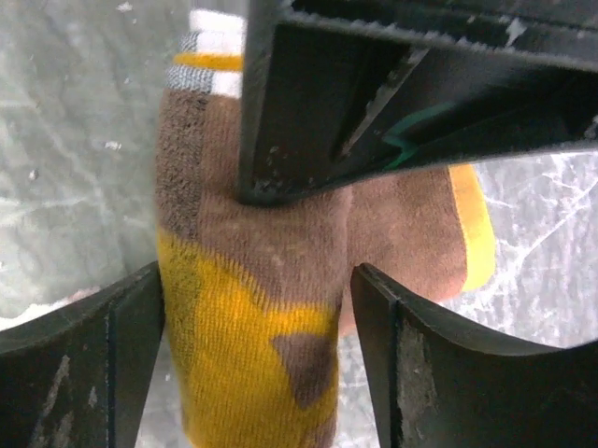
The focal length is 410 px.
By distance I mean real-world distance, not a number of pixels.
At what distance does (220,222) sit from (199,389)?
0.051 metres

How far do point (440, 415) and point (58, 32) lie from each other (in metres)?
0.147

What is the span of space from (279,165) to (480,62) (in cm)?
4.9

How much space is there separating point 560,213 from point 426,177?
0.190 m

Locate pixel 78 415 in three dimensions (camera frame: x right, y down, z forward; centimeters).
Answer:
(-4.5, 3.9, 8.0)

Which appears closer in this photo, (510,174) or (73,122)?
(73,122)

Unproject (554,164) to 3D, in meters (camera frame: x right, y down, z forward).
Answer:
(0.184, -0.043, 0.302)

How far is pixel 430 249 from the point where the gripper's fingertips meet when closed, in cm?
8.1

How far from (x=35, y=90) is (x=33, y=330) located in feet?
0.268

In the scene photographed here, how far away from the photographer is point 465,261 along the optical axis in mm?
186

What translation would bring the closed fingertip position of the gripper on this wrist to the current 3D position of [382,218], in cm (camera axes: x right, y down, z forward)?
(5.1, -2.0, 3.2)

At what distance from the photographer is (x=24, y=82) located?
120mm

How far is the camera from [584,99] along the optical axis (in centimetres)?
7.5

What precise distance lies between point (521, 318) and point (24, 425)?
1.043 feet

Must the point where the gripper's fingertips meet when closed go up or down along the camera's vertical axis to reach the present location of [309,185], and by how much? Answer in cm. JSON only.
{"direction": "up", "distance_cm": 2.8}

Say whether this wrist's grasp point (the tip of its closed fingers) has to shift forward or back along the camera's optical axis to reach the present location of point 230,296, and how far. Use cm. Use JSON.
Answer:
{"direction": "back", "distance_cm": 3.0}

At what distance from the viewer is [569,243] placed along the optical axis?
32.8 cm

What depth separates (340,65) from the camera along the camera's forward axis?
0.068 metres

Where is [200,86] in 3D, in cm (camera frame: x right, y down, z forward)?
(-2.9, -4.1, 11.7)

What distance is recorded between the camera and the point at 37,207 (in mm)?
126

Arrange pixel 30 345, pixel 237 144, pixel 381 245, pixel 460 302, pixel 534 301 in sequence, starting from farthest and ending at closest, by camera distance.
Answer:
pixel 534 301, pixel 460 302, pixel 381 245, pixel 237 144, pixel 30 345

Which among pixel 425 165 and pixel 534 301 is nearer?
pixel 425 165

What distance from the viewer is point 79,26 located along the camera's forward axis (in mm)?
126

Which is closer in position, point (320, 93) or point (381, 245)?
point (320, 93)

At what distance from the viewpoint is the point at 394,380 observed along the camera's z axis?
96 millimetres

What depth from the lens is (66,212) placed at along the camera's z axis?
13.1 cm

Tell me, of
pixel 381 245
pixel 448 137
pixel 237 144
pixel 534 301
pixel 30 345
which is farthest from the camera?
pixel 534 301
